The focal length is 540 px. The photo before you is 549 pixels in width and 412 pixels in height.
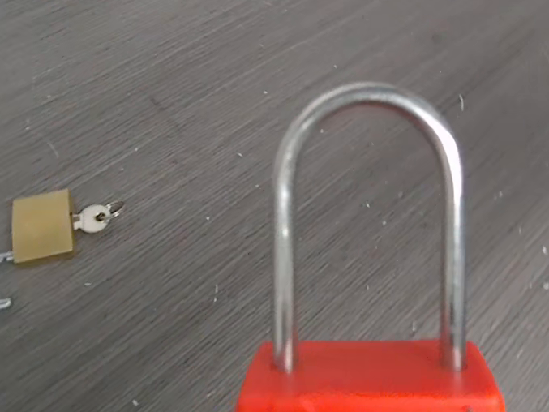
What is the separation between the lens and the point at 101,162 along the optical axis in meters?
0.34

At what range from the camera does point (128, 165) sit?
0.34 meters

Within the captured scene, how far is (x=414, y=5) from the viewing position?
415 millimetres

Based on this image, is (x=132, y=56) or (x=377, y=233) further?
(x=132, y=56)

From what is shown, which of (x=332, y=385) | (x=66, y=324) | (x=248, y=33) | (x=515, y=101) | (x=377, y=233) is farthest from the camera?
(x=248, y=33)

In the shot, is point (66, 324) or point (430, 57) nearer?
point (66, 324)

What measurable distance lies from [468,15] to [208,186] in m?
0.25

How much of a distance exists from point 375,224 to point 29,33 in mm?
263

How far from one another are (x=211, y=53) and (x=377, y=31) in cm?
12.4

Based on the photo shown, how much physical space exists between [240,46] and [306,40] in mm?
48

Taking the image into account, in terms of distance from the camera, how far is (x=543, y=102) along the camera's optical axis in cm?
36.3

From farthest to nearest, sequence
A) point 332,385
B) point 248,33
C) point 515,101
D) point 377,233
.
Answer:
point 248,33 > point 515,101 > point 377,233 > point 332,385

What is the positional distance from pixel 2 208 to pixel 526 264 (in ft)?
0.97

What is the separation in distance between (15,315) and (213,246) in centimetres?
9.8

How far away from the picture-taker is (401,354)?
0.09 metres

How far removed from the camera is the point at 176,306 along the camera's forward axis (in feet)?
0.96

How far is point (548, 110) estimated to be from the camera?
360mm

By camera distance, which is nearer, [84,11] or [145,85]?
[145,85]

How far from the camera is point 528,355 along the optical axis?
0.28 m

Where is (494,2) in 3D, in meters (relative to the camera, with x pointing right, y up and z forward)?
(0.183, 0.159, 0.419)

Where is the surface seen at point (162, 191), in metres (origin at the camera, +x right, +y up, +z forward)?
(-0.061, 0.009, 0.328)

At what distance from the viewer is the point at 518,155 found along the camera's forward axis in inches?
13.40

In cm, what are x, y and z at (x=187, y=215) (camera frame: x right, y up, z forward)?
(-4.6, -0.4, 32.0)
